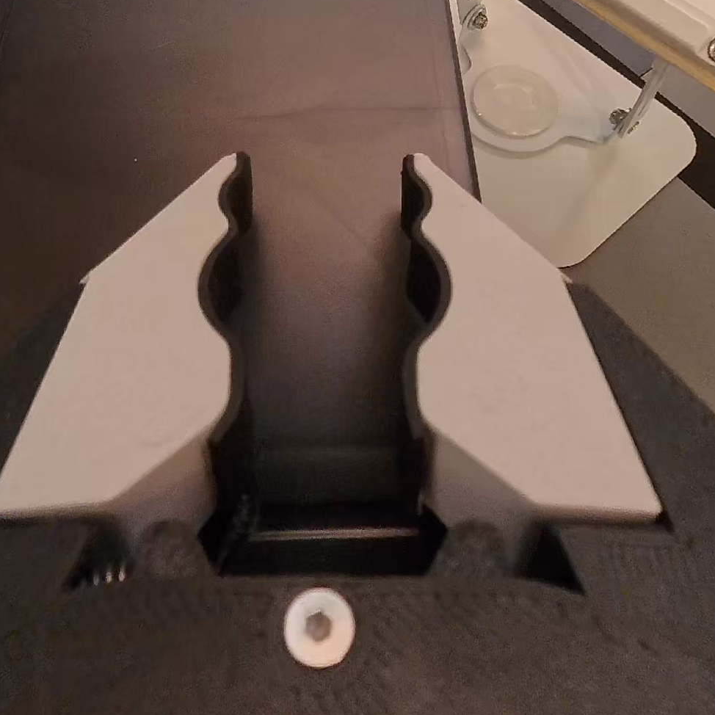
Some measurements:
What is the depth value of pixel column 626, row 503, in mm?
It's roughly 70 mm from the lens.
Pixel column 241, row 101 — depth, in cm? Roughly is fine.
I'd estimate 16 cm.
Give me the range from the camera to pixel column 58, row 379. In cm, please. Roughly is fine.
Around 8 cm.
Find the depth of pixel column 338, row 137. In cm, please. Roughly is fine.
I'd say 15 cm.
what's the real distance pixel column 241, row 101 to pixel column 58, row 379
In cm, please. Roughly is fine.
My estimate is 11 cm.
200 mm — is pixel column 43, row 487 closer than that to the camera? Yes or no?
yes
